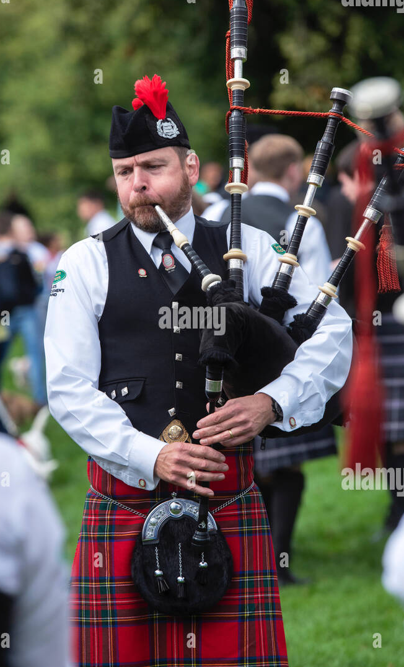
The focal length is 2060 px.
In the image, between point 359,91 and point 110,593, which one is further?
point 110,593

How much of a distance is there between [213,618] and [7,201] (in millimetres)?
19047

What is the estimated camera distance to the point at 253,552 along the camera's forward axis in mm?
5200

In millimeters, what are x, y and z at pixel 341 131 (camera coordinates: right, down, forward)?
(1463, -2121, 21679)

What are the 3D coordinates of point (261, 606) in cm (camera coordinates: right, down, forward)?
(15, 68, 514)

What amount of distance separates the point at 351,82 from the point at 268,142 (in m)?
11.7

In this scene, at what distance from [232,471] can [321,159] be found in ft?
2.70

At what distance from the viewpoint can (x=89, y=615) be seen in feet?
16.8

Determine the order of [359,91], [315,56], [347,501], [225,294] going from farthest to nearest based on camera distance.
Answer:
[315,56] > [347,501] > [225,294] > [359,91]

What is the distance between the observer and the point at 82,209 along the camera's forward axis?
57.2 feet

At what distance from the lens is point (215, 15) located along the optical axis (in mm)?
22291

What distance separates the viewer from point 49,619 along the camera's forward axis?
288 centimetres

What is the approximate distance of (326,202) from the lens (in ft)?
39.7

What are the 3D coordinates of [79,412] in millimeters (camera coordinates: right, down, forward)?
(-298, 191, 4986)

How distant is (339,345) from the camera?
5.29 meters

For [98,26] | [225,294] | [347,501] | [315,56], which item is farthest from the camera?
[98,26]

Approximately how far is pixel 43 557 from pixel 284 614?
6.23 meters

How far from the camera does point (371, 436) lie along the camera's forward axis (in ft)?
11.5

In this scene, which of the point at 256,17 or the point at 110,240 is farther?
the point at 256,17

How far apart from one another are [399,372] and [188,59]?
15266 millimetres

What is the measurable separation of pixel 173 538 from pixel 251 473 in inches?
15.7

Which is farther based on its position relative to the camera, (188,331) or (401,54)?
(401,54)

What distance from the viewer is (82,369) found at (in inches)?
200
